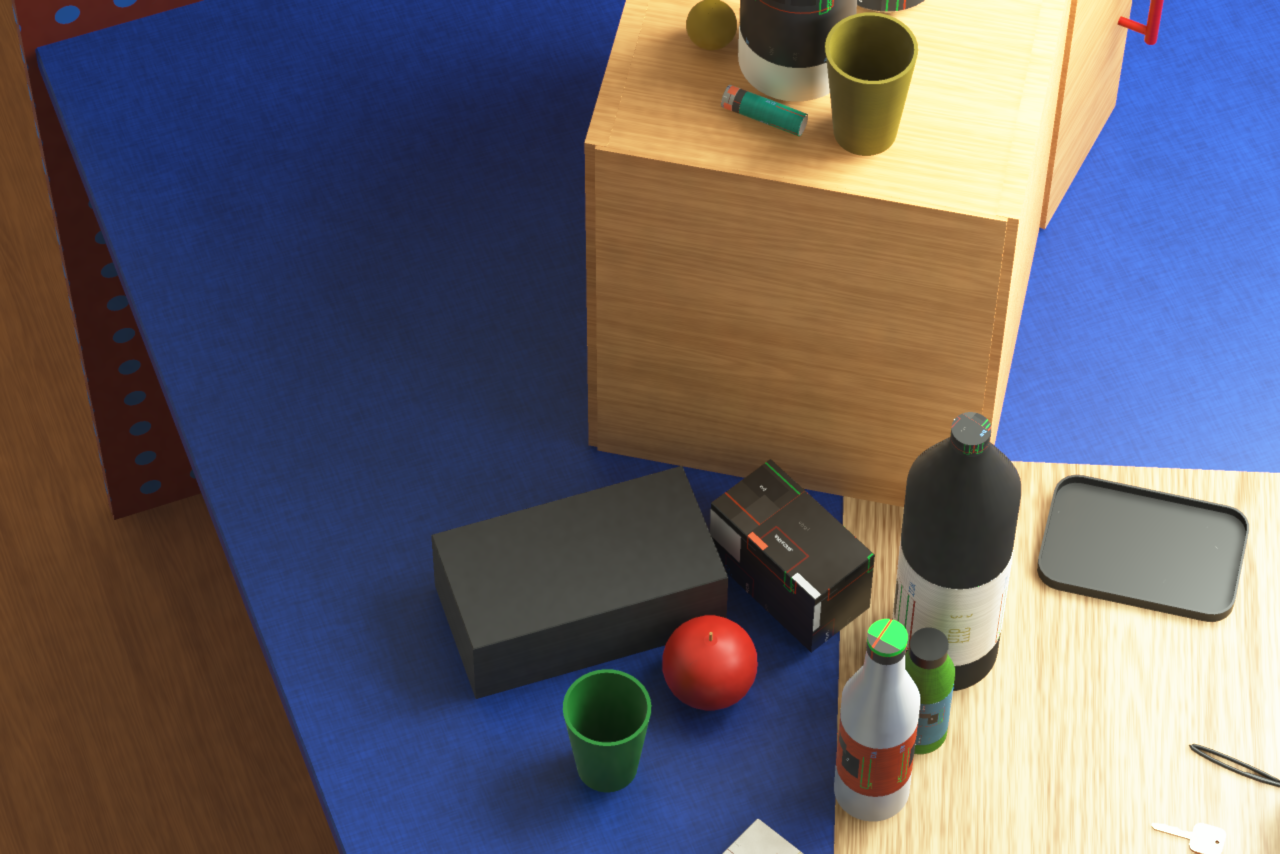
Prompt: Figure out whether the point at column 7, row 72 or the ball @ column 711, row 24 is nearer the camera. Tell me briefly.
Response: The ball @ column 711, row 24, by the look of it.

Prompt: The point at column 651, row 513 is how far from the camera? Tell me briefly.
Response: 3.23 meters.

Prompt: What's the depth to the cup @ column 607, row 727? Tell me briefly.
Response: Around 3.18 meters.

Prompt: I want to know how far the cup @ column 607, row 727 is from the bottle @ column 877, row 729. Tell me briefly.
Response: 0.25 meters

Prompt: Estimate how far from the lens the battery @ column 764, row 110 is. Tell me briefly.
Response: I'd estimate 3.02 meters.

Prompt: Please estimate how far the ball @ column 711, row 24 lies from the battery @ column 764, row 110. Tell me briefly.
Response: Roughly 0.08 meters.

Prompt: how far the point at column 614, row 428 from the point at column 7, row 72
Tell me briefly.
Response: 1.50 meters

